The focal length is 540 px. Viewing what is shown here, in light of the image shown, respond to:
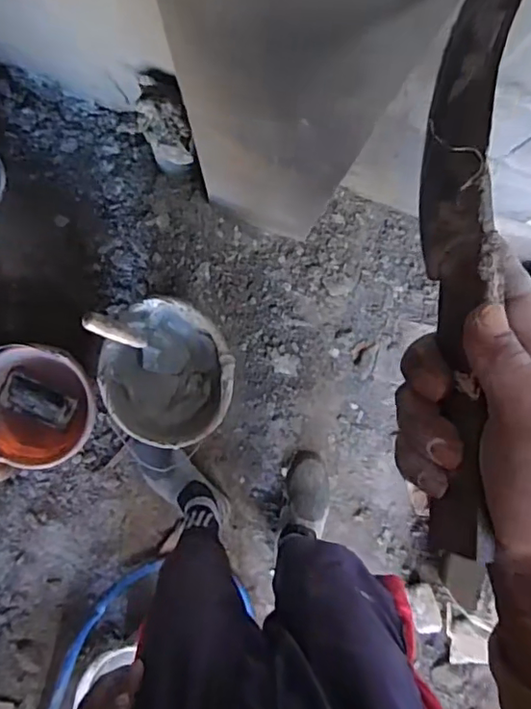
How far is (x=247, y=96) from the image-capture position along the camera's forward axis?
1.882 ft

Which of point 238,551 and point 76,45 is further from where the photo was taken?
point 238,551

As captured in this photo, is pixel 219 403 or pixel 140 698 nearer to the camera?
pixel 140 698

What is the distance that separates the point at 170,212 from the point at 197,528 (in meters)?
0.660

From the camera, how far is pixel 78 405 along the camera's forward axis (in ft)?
3.642

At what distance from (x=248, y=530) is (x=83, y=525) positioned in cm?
37.9

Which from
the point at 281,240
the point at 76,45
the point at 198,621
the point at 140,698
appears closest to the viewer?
the point at 140,698

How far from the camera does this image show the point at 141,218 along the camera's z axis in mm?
1180

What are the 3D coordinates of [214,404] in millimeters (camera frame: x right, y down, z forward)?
(-101, 96, 1055)

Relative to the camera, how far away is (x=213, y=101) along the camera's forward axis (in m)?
0.607

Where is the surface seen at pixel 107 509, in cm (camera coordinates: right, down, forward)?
(-36.4, 35.4, 124.8)

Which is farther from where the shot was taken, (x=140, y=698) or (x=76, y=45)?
(x=76, y=45)

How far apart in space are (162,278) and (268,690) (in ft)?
2.772

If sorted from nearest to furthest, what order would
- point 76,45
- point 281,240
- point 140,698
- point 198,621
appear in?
point 140,698 < point 198,621 < point 76,45 < point 281,240

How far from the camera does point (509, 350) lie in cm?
23.9

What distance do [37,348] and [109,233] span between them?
30.7 centimetres

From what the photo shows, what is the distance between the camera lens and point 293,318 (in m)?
1.229

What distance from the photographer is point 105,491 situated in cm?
123.3

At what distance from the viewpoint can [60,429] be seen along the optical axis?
3.672 feet

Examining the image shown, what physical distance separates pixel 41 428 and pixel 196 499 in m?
0.358

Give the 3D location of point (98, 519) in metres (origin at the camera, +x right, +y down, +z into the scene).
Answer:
(-0.383, 0.377, 1.247)

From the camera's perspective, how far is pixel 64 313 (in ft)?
4.009

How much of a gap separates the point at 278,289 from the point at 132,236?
1.141ft
